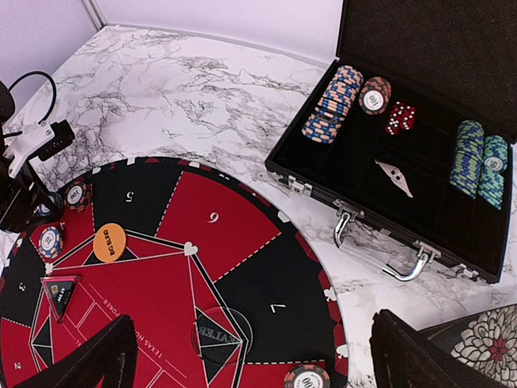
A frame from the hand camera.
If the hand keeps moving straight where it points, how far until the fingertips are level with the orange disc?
19.0 centimetres.

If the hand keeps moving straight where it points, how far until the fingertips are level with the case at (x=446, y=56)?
24.5 centimetres.

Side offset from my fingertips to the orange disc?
17.1 centimetres to the left.

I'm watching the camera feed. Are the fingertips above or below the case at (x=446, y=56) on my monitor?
Below.

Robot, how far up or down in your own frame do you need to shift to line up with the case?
12.6 centimetres up.

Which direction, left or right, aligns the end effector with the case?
Right.

